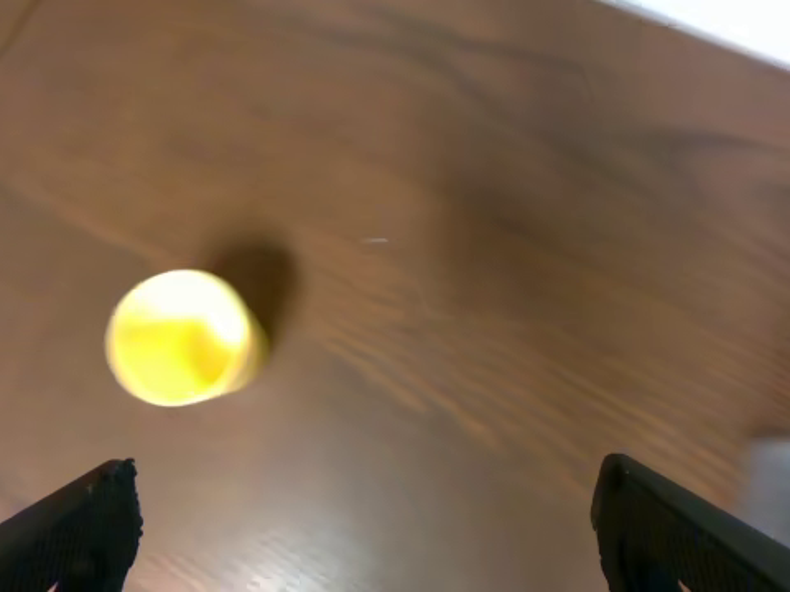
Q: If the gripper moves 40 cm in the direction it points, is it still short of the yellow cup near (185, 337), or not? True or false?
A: false
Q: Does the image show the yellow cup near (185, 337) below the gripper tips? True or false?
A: false
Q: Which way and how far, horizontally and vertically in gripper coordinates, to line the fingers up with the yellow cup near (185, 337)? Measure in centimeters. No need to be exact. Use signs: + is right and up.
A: -12, -12
